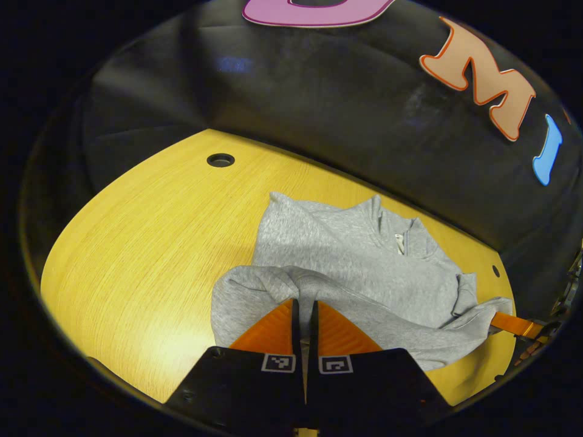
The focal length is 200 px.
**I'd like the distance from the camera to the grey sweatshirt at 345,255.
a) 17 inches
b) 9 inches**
b) 9 inches

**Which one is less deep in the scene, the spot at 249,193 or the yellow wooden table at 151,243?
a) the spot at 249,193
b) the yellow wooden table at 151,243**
b) the yellow wooden table at 151,243

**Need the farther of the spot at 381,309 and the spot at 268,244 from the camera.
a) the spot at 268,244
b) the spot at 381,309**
a) the spot at 268,244

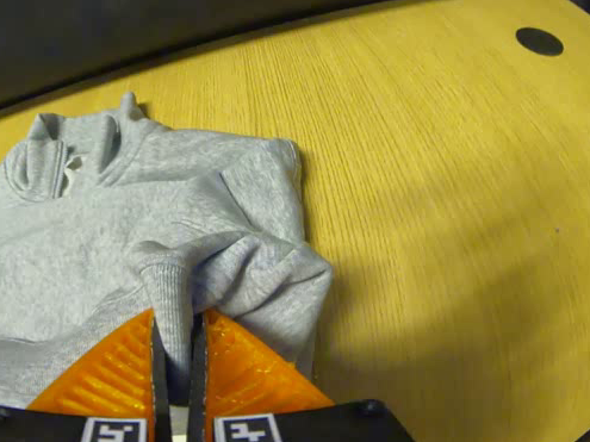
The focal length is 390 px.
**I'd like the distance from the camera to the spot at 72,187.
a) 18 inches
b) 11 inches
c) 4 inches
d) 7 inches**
b) 11 inches

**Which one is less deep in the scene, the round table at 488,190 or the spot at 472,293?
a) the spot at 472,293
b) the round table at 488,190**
a) the spot at 472,293

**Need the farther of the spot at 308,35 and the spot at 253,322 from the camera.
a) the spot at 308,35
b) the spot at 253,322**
a) the spot at 308,35

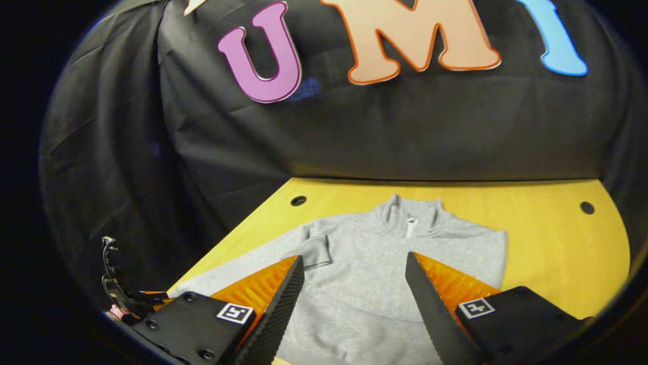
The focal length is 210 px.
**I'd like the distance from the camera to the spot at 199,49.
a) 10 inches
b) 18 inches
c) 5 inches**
b) 18 inches

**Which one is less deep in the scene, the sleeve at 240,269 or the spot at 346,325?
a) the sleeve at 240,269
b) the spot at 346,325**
b) the spot at 346,325

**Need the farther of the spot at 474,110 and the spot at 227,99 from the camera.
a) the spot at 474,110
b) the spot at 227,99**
b) the spot at 227,99

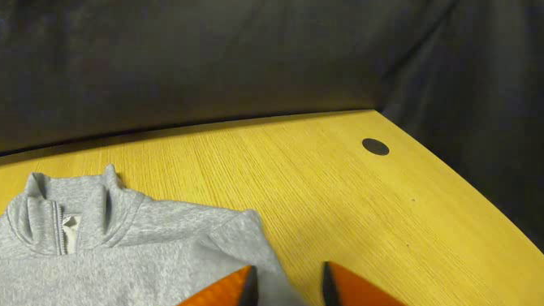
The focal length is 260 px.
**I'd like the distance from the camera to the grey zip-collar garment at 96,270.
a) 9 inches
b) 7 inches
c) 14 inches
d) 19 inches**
b) 7 inches

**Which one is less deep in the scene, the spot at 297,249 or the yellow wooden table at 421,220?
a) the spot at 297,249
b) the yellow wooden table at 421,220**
a) the spot at 297,249

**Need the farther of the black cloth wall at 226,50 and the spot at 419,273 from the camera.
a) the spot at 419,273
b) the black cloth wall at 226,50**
b) the black cloth wall at 226,50

